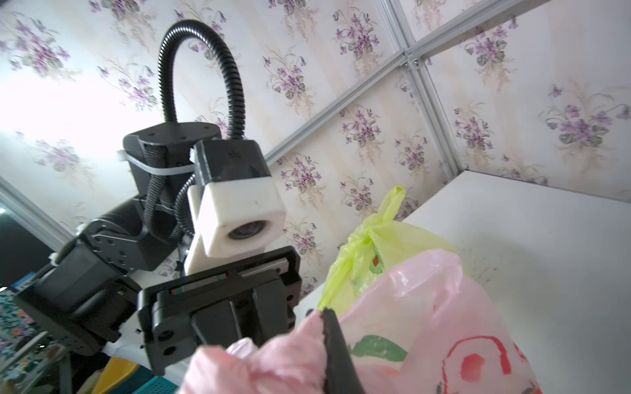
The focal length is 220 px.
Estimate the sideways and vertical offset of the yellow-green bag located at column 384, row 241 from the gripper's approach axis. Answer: 11.1cm to the right and 14.5cm down
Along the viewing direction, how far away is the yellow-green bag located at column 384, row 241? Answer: 37.6cm
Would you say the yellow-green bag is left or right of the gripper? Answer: right
